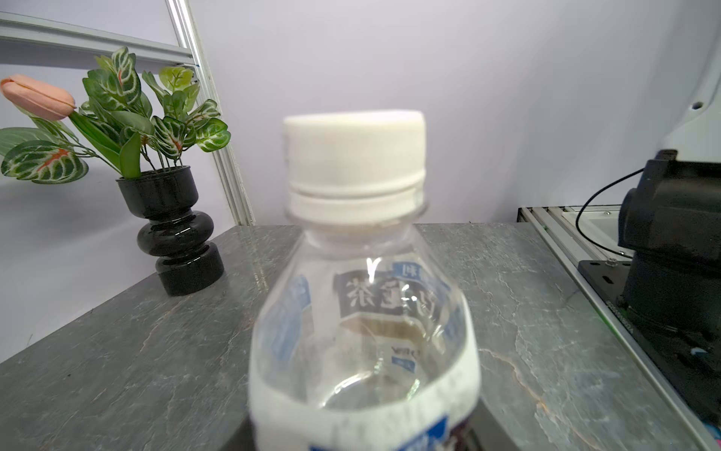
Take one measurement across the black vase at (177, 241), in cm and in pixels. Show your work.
Physical size ≈ 18.0 cm
Edges: (154, 171), (194, 291)
Apparent size = √((194 - 154)² + (291 - 171)²) = 126 px
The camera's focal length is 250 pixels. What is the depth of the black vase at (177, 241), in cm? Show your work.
Distance from the camera = focal length × physical size / apparent size = 250 × 18.0 / 126 = 35.7 cm
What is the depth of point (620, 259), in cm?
35.0
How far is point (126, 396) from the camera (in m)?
0.252
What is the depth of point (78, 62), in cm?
42.0
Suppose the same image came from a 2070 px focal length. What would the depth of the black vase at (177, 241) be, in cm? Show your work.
Distance from the camera = focal length × physical size / apparent size = 2070 × 18.0 / 126 = 295.7 cm
